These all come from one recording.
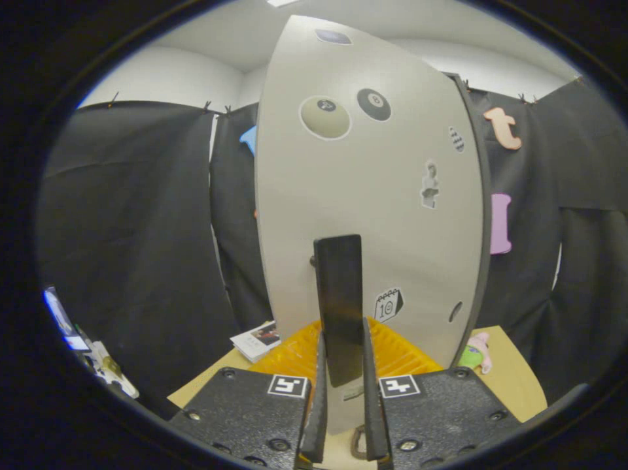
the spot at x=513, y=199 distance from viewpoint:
547 mm
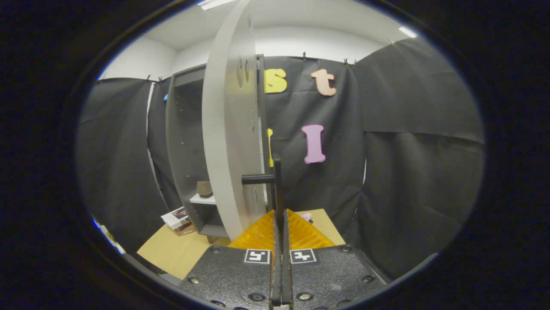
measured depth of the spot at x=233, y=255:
54 mm
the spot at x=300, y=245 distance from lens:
72 mm
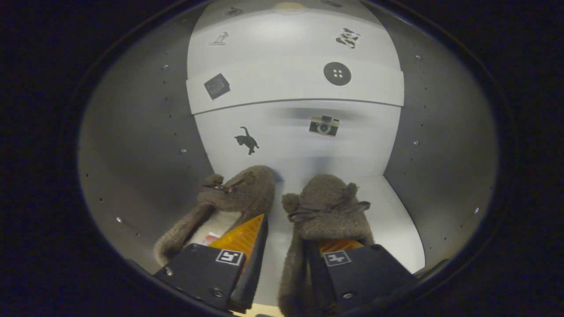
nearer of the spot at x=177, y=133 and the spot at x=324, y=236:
the spot at x=324, y=236
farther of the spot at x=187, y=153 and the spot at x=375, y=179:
the spot at x=375, y=179
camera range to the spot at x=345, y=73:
94 mm
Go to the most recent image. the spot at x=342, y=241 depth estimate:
73 mm
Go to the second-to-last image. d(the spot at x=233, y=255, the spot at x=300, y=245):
41 mm
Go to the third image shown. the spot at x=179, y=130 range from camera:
109 mm
